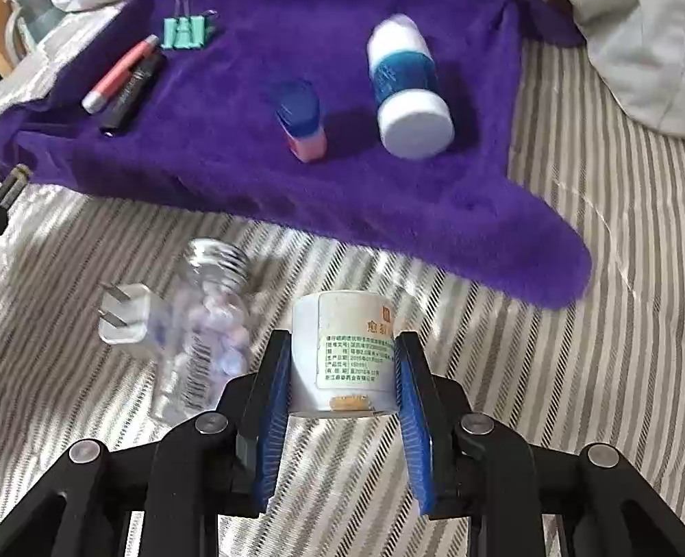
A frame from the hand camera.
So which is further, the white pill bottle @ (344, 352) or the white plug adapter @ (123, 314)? That would be the white plug adapter.
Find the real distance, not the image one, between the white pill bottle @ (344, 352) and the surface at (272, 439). Somewhere around 0.030 m.
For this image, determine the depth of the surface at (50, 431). Its depth is about 0.176 m.
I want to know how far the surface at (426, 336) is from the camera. Roughly 0.177 m from the viewpoint.
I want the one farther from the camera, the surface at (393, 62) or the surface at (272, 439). The more distant is the surface at (393, 62).
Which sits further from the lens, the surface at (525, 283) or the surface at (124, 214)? I think the surface at (124, 214).
